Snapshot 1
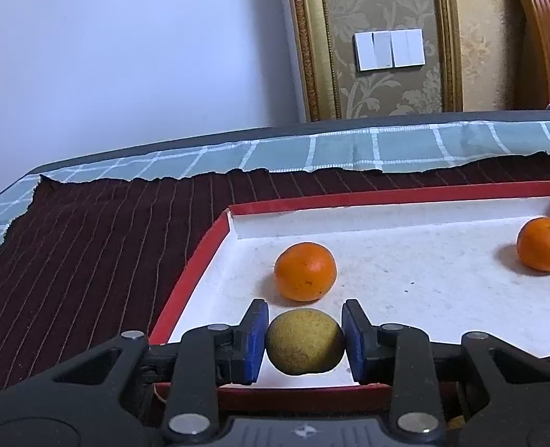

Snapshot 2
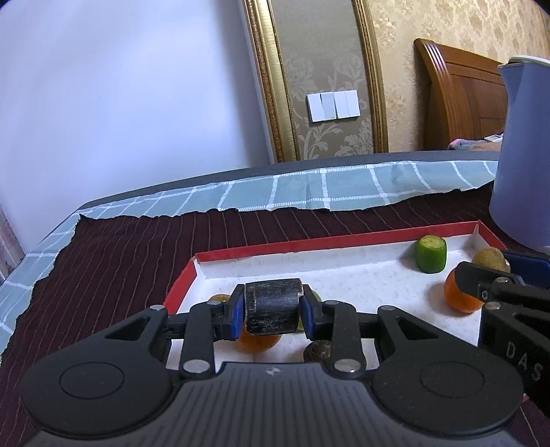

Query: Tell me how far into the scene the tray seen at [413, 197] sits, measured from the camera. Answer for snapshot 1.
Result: 318 mm
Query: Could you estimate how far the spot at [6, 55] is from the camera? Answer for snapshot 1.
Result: 782 mm
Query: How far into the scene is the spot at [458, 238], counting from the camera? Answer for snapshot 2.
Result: 225 mm
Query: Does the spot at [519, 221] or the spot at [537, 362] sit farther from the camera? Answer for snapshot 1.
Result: the spot at [519, 221]
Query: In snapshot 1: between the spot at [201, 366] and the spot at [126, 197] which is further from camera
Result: the spot at [126, 197]
